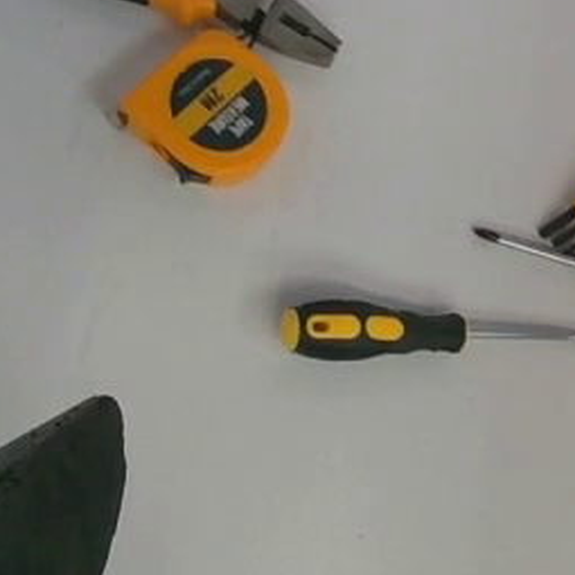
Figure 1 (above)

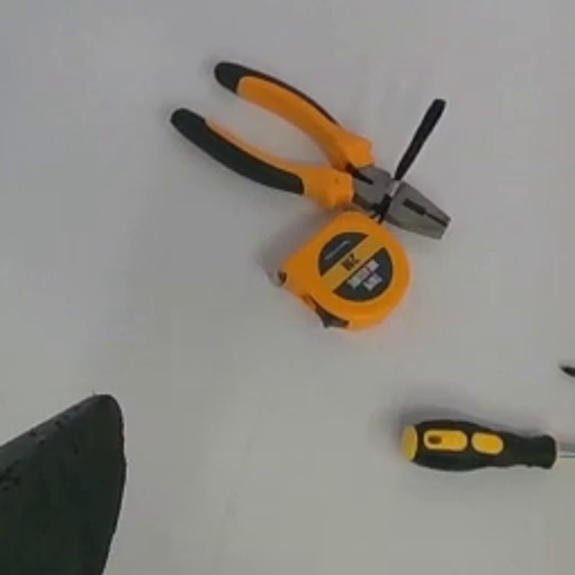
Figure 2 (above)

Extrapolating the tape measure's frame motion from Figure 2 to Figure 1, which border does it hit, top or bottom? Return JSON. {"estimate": "top"}
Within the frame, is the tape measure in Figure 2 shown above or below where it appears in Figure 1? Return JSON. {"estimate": "below"}
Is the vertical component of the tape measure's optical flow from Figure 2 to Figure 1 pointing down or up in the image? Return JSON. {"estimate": "up"}
